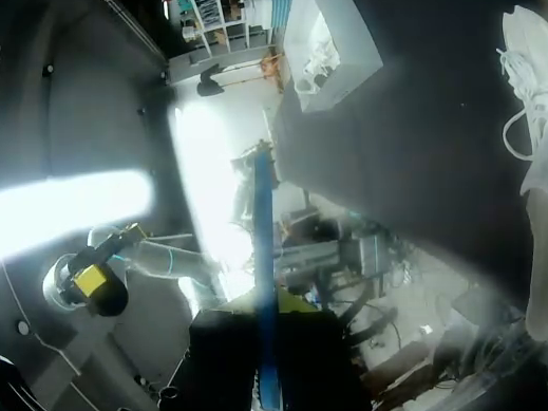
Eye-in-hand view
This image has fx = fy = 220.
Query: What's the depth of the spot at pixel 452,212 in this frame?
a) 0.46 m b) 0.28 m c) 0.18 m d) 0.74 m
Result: b)
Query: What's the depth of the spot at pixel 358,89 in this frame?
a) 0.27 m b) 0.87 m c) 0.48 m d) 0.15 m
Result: c)
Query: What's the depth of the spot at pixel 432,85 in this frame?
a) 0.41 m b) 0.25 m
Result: b)
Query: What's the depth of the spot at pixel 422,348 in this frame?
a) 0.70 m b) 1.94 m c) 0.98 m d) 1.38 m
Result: d)
